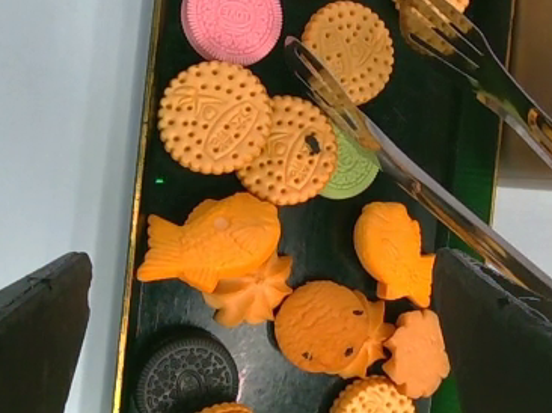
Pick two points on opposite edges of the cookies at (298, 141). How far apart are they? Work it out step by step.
Physical size ~ 4.8 cm
Endpoints: (271, 202), (316, 105)
Size in the image = sqrt((316 - 271)**2 + (202 - 105)**2) = 107 px
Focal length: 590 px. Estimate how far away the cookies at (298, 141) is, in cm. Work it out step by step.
Distance = focal length * physical size / size in the image = 590 * 4.8 / 107 = 26.5 cm
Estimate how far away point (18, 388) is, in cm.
10.7
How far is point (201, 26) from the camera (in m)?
0.252
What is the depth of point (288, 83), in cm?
27.7
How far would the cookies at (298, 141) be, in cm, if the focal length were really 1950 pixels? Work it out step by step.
Distance = focal length * physical size / size in the image = 1950 * 4.8 / 107 = 87.5 cm
